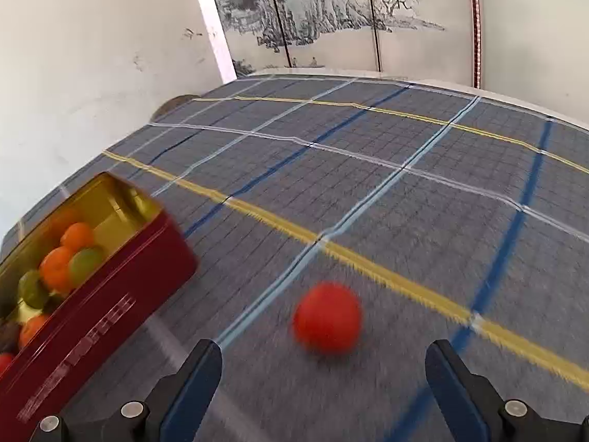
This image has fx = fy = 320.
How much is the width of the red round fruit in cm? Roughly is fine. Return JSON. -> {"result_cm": 3}
